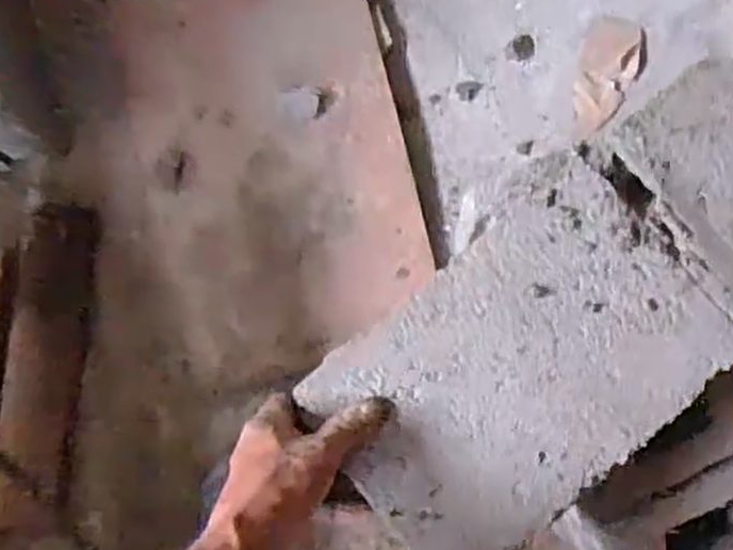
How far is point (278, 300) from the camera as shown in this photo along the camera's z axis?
125.5 centimetres

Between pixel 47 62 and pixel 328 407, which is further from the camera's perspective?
pixel 47 62

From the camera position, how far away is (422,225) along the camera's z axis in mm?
1239

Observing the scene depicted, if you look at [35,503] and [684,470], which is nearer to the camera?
[684,470]

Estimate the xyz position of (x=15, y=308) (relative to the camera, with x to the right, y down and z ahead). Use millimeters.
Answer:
(-466, 51, 1263)

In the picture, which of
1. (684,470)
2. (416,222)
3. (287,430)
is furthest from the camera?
(416,222)

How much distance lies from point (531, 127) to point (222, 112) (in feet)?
1.50

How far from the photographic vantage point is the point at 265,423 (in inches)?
21.86

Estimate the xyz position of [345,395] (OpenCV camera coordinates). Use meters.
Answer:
(-0.011, 0.084, 0.579)

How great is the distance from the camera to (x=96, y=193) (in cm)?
128.3

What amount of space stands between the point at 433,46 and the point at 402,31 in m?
0.05

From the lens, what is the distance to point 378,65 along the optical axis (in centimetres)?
126.0

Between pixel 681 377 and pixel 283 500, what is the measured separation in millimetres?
285

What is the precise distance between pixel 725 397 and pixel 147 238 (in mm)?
875

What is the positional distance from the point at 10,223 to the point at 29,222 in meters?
0.02

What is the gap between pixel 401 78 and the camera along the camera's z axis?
1292 millimetres

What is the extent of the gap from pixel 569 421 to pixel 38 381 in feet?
2.96

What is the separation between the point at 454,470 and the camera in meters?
0.58

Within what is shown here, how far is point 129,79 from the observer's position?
50.43 inches

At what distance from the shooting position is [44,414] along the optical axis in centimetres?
125.0

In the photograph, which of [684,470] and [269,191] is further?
[269,191]

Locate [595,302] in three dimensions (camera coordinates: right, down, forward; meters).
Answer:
(0.165, 0.019, 0.578)

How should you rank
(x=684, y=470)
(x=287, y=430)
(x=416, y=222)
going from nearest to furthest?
(x=287, y=430)
(x=684, y=470)
(x=416, y=222)
